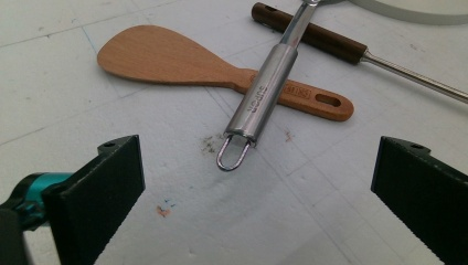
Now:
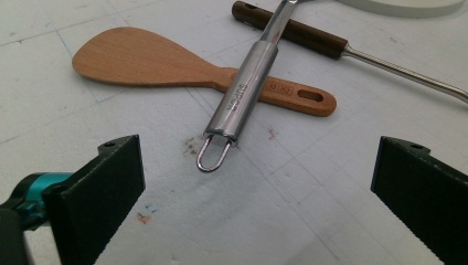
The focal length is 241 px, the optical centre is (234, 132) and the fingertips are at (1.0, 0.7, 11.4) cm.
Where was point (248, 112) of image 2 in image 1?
[267, 114]
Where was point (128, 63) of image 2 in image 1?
[150, 61]
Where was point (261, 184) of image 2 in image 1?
[276, 185]
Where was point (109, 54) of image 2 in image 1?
[132, 51]
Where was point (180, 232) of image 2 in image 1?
[198, 227]
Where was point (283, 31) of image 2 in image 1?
[302, 34]
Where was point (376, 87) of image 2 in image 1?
[394, 94]
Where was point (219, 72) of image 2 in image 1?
[238, 73]
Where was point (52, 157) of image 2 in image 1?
[78, 148]
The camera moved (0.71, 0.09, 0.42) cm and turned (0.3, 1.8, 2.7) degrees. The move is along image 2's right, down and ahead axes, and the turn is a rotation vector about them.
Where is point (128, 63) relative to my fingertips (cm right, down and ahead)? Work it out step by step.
Match in image 1: (150, 61)
Lens distortion: small
Corrected for the turn = (150, 61) rotated by (-0.3, -1.8, -2.7) degrees = (138, 66)
Disparity in x = 138 − 128 = 10 px
Pixels from centre = 138 − 234 = -96 px
Depth = (focal length × move right − pixels from centre × move ahead) ÷ disparity = (241 × 0.71 − (-96) × 0.42) ÷ 10 = (171.11 − (-40.32)) ÷ 10 = 211.43 ÷ 10 = 21.1 cm
Right of the camera = (x − centre x) × depth ÷ focal length = (128 − 234) × 21.1 ÷ 241 = -9.3 cm
Down from the camera = (y − centre y) × depth ÷ focal length = (63 − 132) × 21.1 ÷ 241 = -6.0 cm
Offset = (right, down, depth) − fingertips = (-9.3, -6.0, 21.1) − (1.0, 0.7, 11.4) = (-10.3, -6.7, 9.7) cm
Between the fingers? no
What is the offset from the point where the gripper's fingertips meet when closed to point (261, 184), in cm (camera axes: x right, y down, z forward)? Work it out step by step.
Match in image 1: (276, 185)
Lens distortion: small
Corrected for the turn = (276, 185) rotated by (-0.3, -1.8, -2.7) degrees = (271, 184)
Disparity in x = 271 − 261 = 10 px
Pixels from centre = 271 − 234 = 37 px
Depth = (focal length × move right − pixels from centre × move ahead) ÷ disparity = (241 × 0.71 − 37 × 0.42) ÷ 10 = (171.11 − 15.54) ÷ 10 = 155.57 ÷ 10 = 15.6 cm
Right of the camera = (x − centre x) × depth ÷ focal length = (261 − 234) × 15.6 ÷ 241 = 1.7 cm
Down from the camera = (y − centre y) × depth ÷ focal length = (184 − 132) × 15.6 ÷ 241 = 3.4 cm
Offset = (right, down, depth) − fingertips = (1.7, 3.4, 15.6) − (1.0, 0.7, 11.4) = (0.7, 2.7, 4.2) cm
Between the fingers? no
